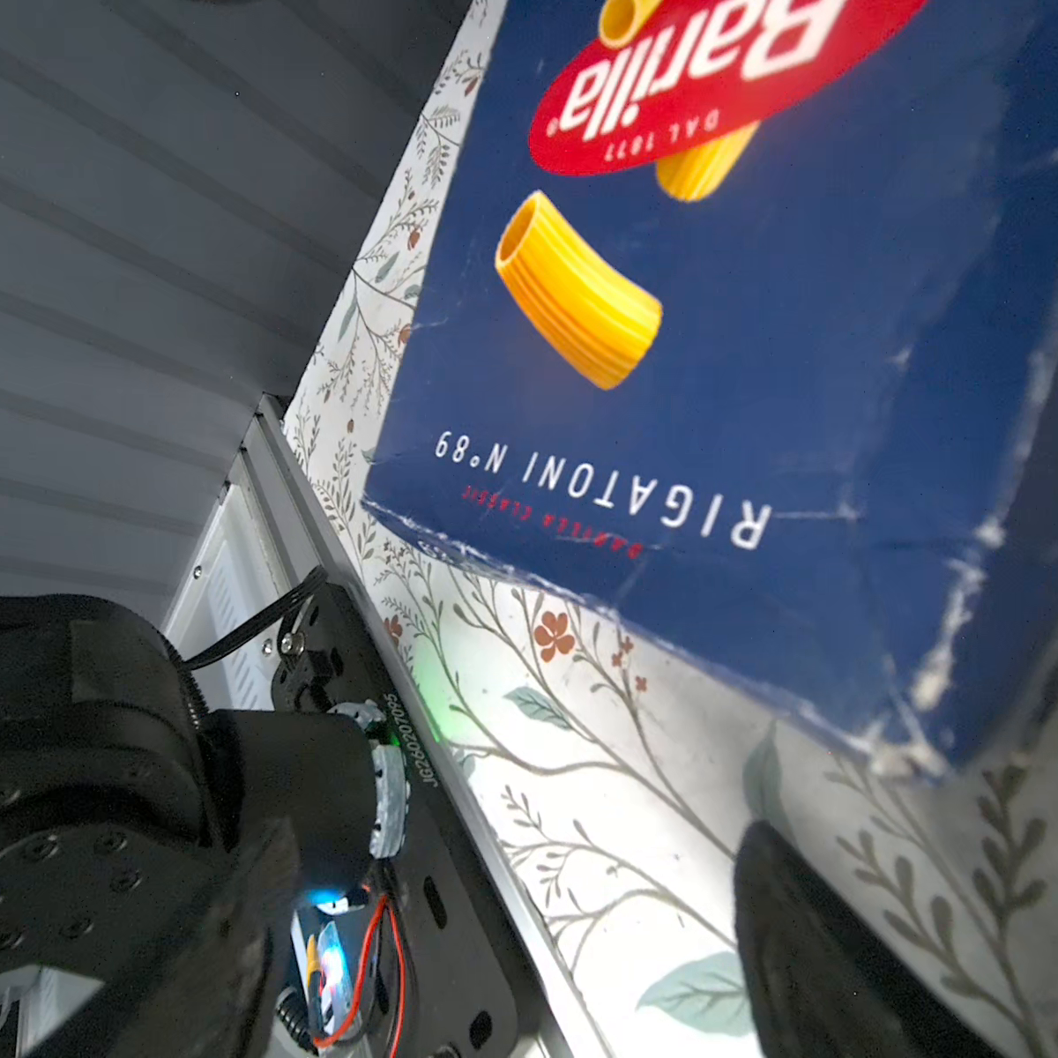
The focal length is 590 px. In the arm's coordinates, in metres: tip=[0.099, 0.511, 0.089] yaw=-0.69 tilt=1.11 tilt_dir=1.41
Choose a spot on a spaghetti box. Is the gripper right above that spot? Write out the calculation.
Spaghetti box: at (829, 244)
Where the gripper would land: (533, 852)
Offset right in the picture ≈ 0.065 m
Offset up in the picture ≈ 0.074 m
Picture right, in the arm's axes = (cos(yaw), sin(yaw)) = (cos(-0.69), sin(-0.69)) = (0.771, -0.637)
Picture up, in the arm's axes = (-sin(yaw), cos(yaw)) = (0.637, 0.771)
Move = offset right * picture right + offset up * picture up = 0.065 * (0.771, -0.637) + 0.074 * (0.637, 0.771) = (0.097, 0.016) m
Goal = tip + move = (0.099, 0.511) + (0.097, 0.016) = (0.196, 0.527) m
Distance to move = sqrt(0.097^2 + 0.016^2) = 0.098 m
Lined up (within 0.02 m)? 0.098 >= 0.02, so no
